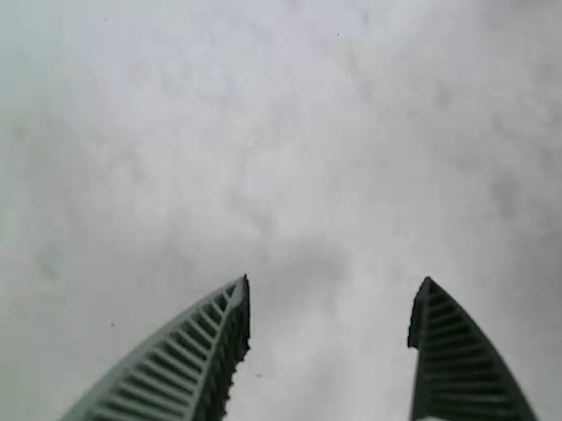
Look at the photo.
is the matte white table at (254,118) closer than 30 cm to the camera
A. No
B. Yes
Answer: B
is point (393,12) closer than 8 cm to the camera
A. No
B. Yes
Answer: A
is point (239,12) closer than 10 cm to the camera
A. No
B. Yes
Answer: A
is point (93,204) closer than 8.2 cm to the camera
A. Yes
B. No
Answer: B
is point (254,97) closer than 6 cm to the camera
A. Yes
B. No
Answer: B
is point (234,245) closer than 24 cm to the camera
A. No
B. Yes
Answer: B
